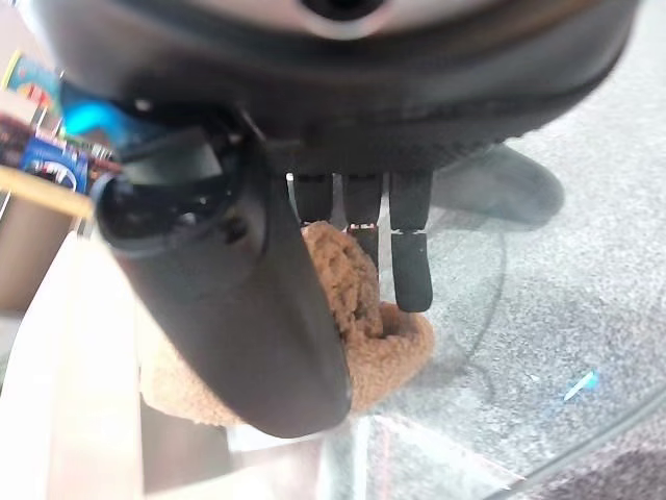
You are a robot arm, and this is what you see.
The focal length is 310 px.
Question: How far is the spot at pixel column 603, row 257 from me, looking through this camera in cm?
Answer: 39.0 centimetres

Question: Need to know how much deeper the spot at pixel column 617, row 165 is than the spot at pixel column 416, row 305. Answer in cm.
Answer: 28.7 centimetres

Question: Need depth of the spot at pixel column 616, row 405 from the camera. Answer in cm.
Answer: 34.0 centimetres

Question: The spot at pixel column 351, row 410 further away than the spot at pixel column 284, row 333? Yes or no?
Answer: Yes

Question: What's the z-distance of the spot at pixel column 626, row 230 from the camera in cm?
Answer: 38.1 centimetres

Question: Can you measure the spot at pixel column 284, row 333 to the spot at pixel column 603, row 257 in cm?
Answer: 47.8 centimetres

